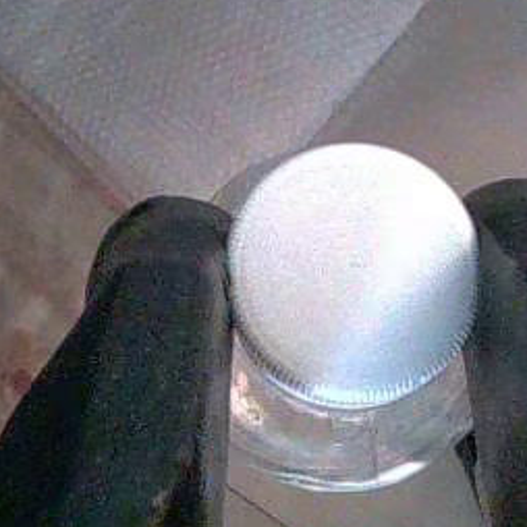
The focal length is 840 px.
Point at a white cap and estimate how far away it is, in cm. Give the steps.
Pixel: (351, 241)
Opposite edges: (352, 144), (352, 407)
Apparent span = 407 - 144 = 263 px
Real span ≈ 2.8 cm
Distance from the camera = focal length * real span / apparent span = 840 * 2.8 / 263 = 8.9 cm
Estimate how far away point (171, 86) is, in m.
0.68
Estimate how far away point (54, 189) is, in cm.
70.5
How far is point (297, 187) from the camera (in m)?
0.09
